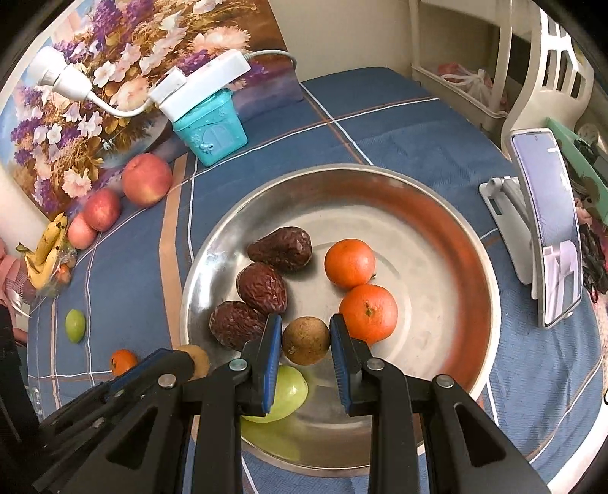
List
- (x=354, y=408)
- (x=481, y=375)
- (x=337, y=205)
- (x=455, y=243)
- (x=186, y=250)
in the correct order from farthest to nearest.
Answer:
(x=186, y=250)
(x=337, y=205)
(x=455, y=243)
(x=481, y=375)
(x=354, y=408)

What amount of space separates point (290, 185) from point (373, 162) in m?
0.092

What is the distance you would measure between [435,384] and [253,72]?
372 millimetres

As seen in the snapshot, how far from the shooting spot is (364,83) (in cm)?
28.9

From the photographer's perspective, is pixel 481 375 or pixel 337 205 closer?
pixel 481 375

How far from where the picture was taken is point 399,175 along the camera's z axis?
16.2 centimetres

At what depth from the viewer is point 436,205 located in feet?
0.484

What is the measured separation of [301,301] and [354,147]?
171mm

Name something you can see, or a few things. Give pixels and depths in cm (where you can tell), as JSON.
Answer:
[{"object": "white power strip", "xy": [201, 80], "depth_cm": 17.9}, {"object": "teal house-shaped tin", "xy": [213, 129], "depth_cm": 23.1}, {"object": "floral painting", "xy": [132, 94]}, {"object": "blue plaid cloth", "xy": [418, 125], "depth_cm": 22.3}, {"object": "phone", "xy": [551, 228]}]

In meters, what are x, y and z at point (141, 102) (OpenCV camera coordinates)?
(-0.234, -0.230, 0.217)

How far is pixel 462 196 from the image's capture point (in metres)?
0.175

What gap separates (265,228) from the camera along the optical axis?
196 mm

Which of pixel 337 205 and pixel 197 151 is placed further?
pixel 197 151

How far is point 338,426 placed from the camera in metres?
0.129

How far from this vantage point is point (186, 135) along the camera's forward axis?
0.719 ft

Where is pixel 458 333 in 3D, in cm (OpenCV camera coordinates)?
(10.8, 5.0, 13.1)

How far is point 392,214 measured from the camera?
175 mm

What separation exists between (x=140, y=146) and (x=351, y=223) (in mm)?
344
